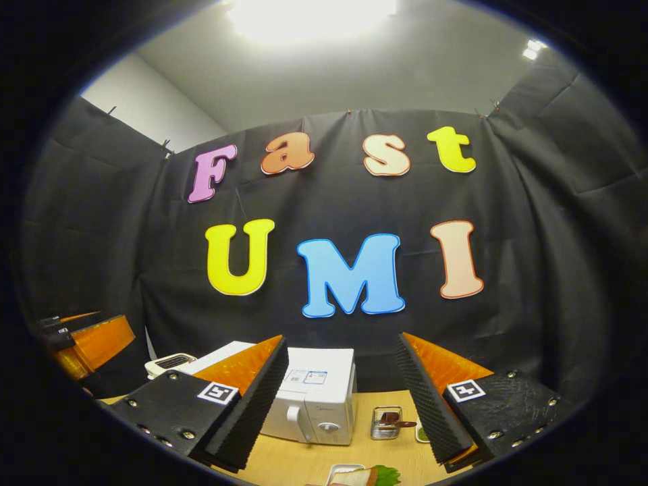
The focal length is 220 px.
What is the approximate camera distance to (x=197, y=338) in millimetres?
715

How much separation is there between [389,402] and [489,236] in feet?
2.515

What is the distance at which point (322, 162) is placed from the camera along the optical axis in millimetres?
806

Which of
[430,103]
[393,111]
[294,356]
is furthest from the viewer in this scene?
[430,103]

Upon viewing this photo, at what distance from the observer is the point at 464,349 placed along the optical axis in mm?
569

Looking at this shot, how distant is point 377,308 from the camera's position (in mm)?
687

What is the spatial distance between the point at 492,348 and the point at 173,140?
2.550m

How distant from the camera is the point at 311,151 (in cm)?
82.0

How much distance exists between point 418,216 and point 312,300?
0.506 metres

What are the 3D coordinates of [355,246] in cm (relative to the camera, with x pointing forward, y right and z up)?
(73.5, 10.8, -1.2)

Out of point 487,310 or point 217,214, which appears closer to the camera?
point 487,310

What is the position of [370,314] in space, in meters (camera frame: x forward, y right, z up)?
(0.687, 0.158, -0.276)

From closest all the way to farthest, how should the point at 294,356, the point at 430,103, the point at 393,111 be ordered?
1. the point at 294,356
2. the point at 393,111
3. the point at 430,103

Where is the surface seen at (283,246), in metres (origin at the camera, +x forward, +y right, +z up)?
(0.767, -0.147, -0.012)

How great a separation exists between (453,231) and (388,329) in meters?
0.461

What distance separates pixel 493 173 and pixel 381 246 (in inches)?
24.26

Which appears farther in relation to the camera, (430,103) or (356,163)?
(430,103)

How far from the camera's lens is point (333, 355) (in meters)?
0.543

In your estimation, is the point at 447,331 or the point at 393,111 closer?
the point at 447,331

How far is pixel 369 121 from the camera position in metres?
0.832

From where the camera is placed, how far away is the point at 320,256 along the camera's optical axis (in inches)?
29.47

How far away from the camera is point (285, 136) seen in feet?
2.816

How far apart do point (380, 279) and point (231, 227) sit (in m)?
0.601
